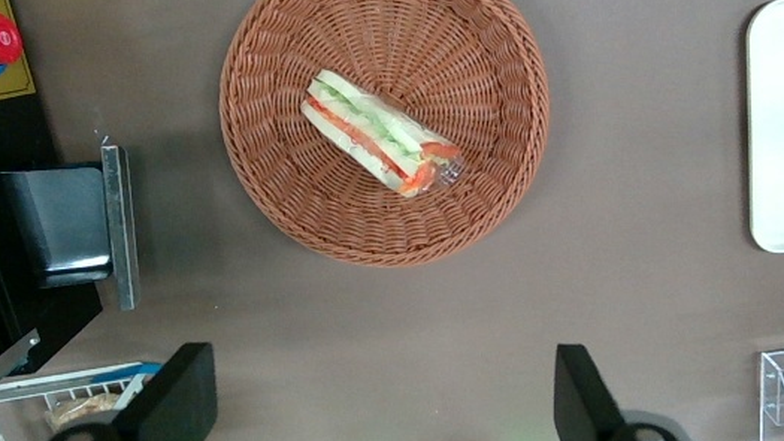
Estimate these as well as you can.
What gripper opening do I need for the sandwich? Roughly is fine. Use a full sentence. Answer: The true width of the sandwich is 6 centimeters.
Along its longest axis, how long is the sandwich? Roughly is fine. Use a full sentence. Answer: From one end to the other, the sandwich is roughly 16 centimeters.
